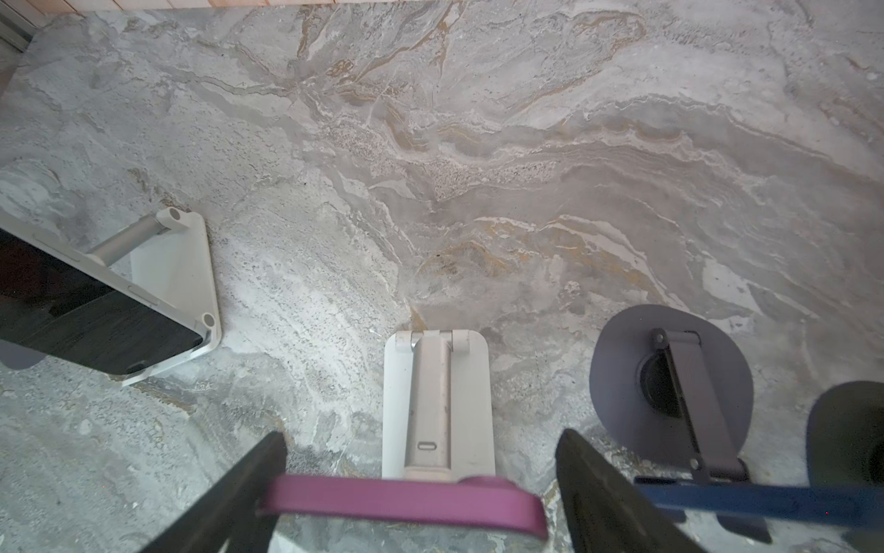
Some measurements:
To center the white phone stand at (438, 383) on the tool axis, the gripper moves 1.1 cm to the right and 3.5 cm down.
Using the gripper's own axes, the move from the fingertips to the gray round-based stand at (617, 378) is 11.9 cm to the right, 4.8 cm down and 7.4 cm forward.
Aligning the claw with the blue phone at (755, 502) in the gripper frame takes 9.7 cm to the right and 0.8 cm down.
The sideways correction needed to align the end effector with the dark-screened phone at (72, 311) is 18.5 cm to the left.
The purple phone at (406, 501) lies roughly 2.5 cm from the fingertips.
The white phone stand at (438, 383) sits 7.0 cm from the gripper's fingertips.
